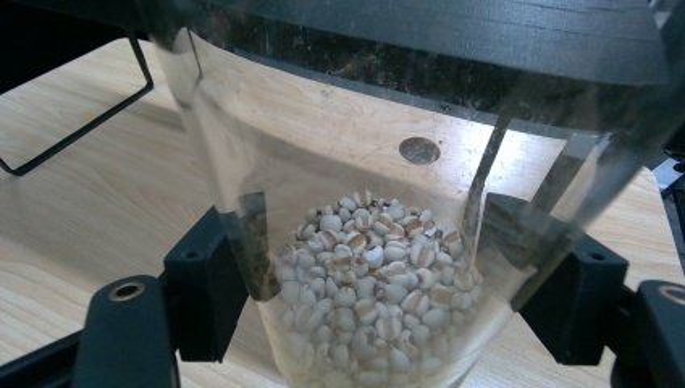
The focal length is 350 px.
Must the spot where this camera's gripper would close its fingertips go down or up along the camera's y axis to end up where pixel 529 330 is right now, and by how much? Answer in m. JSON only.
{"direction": "down", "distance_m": 0.099}

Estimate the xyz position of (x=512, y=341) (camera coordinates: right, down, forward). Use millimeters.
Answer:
(128, 111, 262)

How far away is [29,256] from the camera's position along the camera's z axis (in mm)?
303

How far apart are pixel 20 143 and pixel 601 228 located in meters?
0.635

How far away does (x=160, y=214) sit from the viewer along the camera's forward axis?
33.9cm

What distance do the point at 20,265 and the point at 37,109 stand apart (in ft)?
0.857

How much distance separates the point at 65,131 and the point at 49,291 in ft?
0.754

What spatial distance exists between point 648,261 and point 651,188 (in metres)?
0.109

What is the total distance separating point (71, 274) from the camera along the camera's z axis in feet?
0.959

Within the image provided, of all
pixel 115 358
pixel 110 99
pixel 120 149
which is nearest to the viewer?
pixel 115 358

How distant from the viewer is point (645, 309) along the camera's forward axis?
5.9 centimetres

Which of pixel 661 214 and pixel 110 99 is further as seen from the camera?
pixel 110 99

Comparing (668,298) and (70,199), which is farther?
(70,199)

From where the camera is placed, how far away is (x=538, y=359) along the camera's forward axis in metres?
0.253

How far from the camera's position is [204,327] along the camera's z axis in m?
0.071

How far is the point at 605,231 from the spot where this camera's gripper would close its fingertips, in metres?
0.331

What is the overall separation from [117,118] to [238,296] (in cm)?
46.1

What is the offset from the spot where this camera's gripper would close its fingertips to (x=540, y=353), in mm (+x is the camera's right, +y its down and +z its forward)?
(137, 111, 144)

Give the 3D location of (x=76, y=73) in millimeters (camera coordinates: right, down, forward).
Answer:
(-392, -177, 515)

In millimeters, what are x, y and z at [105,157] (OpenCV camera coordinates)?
(-265, -40, 392)

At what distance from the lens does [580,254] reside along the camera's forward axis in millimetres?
69

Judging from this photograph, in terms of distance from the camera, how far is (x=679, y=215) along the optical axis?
45.15 inches

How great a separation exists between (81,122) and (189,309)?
1.583 ft

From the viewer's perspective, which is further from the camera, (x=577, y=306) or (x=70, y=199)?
(x=70, y=199)

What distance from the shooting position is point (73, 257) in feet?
0.996

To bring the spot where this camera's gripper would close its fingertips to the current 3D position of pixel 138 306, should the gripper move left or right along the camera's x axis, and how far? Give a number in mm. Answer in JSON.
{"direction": "left", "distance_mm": 43}

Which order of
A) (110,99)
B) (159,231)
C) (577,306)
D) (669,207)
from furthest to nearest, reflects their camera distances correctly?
(669,207)
(110,99)
(159,231)
(577,306)
